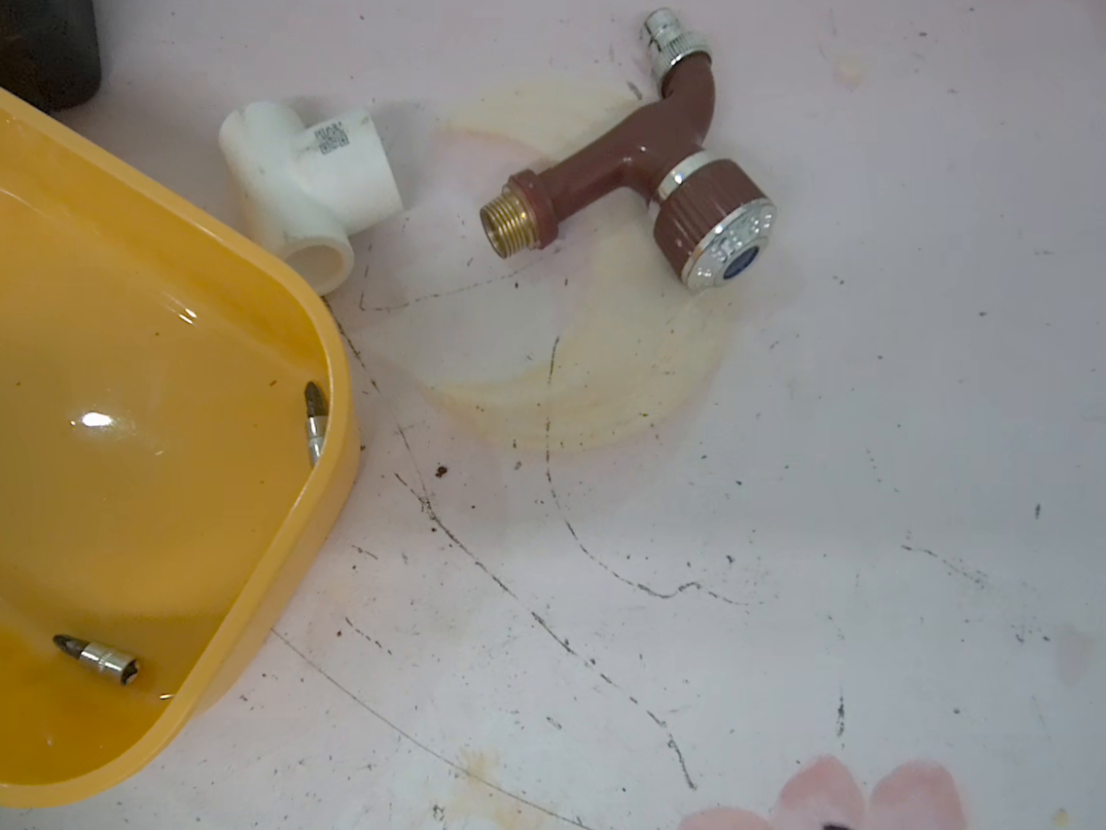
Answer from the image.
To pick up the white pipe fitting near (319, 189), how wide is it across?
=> 0.056 m
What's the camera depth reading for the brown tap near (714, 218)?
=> 0.227 m
